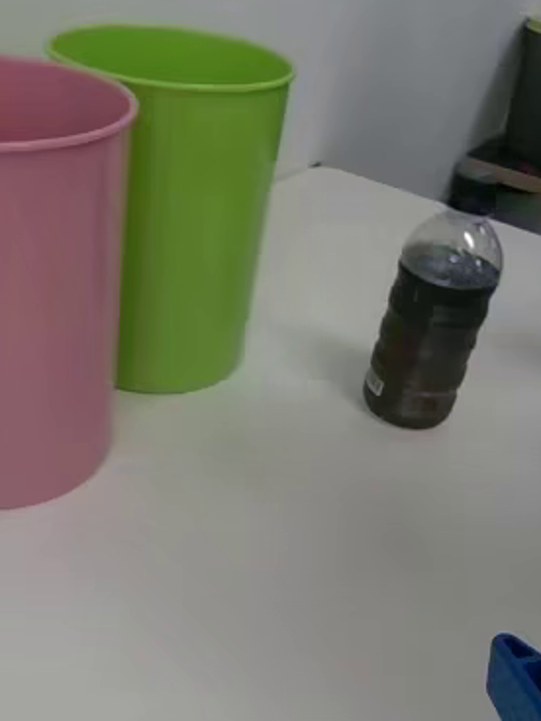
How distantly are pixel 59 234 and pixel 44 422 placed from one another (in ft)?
0.34

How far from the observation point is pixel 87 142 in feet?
1.12

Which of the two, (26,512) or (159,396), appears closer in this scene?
(26,512)

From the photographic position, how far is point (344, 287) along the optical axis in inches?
29.16

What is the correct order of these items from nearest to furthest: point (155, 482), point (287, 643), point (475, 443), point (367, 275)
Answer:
point (287, 643) → point (155, 482) → point (475, 443) → point (367, 275)

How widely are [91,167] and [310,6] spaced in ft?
1.96

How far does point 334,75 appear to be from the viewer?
95.4 centimetres

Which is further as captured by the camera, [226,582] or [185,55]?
[185,55]

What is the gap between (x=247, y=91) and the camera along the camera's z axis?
1.501ft

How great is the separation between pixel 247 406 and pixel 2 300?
0.23 m

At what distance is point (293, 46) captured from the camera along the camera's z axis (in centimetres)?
86.0

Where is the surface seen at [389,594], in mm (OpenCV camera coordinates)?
(66, 130, 420)

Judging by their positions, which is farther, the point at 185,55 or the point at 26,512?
the point at 185,55

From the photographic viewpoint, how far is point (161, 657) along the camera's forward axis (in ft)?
1.16

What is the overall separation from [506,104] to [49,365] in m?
1.26

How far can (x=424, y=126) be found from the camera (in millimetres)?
1208

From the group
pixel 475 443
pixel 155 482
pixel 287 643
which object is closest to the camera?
pixel 287 643

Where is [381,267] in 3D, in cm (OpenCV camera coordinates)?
(10.8, -9.0, 78.8)

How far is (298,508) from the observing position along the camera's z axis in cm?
46.7

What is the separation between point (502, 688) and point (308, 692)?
9.01 inches

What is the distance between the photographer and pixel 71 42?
0.52 meters

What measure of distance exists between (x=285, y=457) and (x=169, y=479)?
83 millimetres

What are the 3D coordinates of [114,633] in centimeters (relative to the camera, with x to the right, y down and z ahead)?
(-7.6, 13.3, 36.0)
